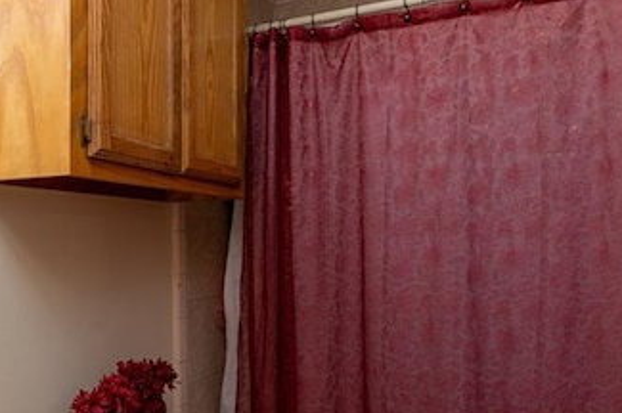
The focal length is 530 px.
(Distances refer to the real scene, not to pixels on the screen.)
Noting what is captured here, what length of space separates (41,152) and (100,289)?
0.58 meters

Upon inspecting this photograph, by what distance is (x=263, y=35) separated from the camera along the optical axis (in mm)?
1752

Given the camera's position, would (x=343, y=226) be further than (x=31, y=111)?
Yes

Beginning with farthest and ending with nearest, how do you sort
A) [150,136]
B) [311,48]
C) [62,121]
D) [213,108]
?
[311,48] > [213,108] > [150,136] > [62,121]

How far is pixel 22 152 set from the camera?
1.00m

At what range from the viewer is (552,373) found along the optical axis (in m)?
1.50

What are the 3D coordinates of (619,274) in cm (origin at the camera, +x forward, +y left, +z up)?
(145, -77, -18)

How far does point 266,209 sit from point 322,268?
0.26m

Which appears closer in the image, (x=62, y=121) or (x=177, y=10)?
(x=62, y=121)

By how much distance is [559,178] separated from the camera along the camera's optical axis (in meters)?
1.51

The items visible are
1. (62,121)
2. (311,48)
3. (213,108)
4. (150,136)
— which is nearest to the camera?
(62,121)

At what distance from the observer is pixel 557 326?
4.91 feet

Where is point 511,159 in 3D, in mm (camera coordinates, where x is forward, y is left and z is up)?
(1553, -537, 123)

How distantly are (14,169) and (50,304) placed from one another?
41 cm

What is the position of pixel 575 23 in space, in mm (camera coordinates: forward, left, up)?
(1516, -671, 469)

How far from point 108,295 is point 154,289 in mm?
228

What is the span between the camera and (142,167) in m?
1.15

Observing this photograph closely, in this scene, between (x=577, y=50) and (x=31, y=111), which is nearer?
(x=31, y=111)

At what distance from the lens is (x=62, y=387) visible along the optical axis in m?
1.27

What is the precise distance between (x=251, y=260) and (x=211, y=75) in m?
0.63

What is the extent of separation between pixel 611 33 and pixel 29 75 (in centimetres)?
140

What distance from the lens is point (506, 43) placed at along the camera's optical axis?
156 cm

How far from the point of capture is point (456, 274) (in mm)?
1571
